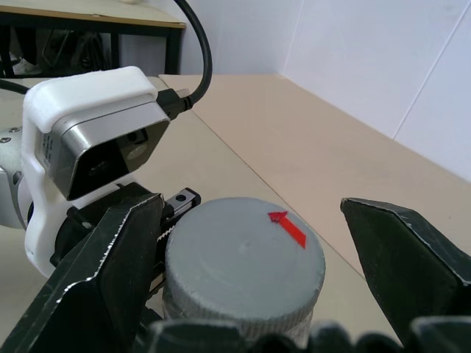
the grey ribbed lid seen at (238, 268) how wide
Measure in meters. 0.046
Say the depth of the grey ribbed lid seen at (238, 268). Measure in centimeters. 8.1
